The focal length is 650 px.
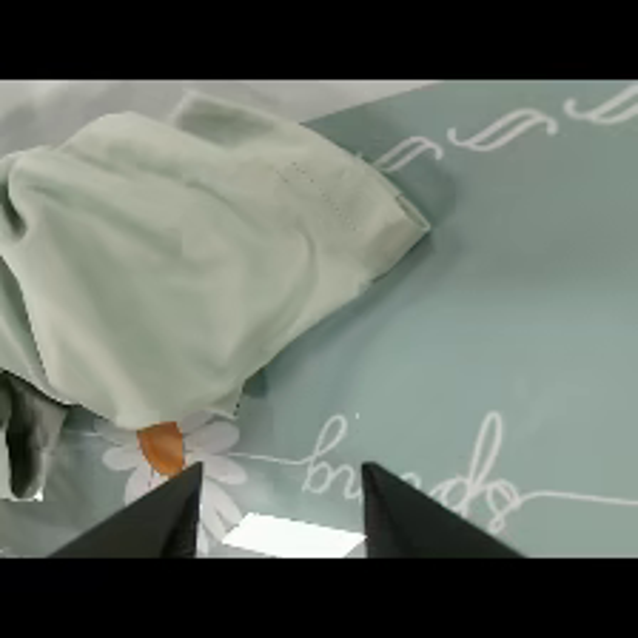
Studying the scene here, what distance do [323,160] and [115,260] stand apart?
0.088m

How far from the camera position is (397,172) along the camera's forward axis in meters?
0.223

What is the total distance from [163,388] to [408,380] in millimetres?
97

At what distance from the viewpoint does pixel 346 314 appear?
0.831 feet

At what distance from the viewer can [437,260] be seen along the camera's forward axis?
8.77 inches

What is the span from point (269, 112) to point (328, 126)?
0.027 metres

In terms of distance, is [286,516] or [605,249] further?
[286,516]

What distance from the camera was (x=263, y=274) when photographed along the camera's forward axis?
0.252 metres

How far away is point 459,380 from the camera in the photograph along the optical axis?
0.229 meters

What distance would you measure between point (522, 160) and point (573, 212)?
2.2 centimetres

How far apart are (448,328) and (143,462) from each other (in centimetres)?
20.4

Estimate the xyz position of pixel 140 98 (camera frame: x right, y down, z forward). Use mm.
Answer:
(-60, -114, 290)

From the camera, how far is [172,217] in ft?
0.826

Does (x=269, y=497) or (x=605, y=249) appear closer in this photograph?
(x=605, y=249)

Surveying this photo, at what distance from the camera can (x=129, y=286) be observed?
0.256 metres

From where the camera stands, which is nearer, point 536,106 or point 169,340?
point 536,106

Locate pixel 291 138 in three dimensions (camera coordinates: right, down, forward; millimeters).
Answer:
(5, -79, 240)

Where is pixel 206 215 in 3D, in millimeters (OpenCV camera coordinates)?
(-27, -54, 251)

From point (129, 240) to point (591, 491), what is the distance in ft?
0.610

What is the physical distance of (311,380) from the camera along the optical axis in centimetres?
27.3

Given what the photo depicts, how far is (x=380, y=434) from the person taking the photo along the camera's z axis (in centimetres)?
25.7
